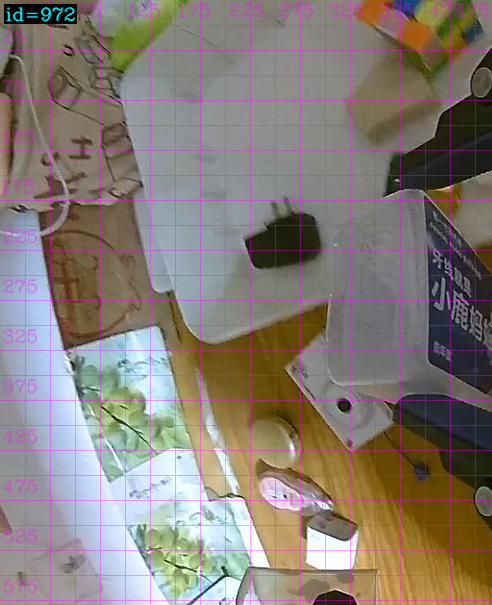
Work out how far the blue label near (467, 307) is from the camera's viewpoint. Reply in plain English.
Its depth is about 11.8 centimetres.
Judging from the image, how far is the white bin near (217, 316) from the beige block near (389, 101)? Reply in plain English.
It's about 19.9 centimetres.
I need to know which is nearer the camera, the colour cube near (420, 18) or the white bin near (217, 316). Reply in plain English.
The colour cube sits closer.
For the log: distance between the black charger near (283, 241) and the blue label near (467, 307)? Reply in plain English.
Around 20.9 centimetres.
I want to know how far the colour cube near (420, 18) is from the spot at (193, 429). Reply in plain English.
Somewhere around 45.4 centimetres.
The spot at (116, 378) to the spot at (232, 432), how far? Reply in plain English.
That's roughly 15.2 centimetres.
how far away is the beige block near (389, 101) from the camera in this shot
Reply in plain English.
24.2 centimetres from the camera.
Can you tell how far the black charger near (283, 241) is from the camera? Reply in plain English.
The depth is 31.8 centimetres.
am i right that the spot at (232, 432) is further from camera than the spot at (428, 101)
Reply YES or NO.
YES
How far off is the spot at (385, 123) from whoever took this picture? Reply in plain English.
25.1 centimetres, roughly.
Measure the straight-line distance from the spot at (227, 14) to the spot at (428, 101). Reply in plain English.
Around 17.3 centimetres, point to point.
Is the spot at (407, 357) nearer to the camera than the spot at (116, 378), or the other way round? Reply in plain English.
The spot at (407, 357) sits closer.
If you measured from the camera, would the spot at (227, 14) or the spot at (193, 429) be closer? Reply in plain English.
The spot at (227, 14) is in front.
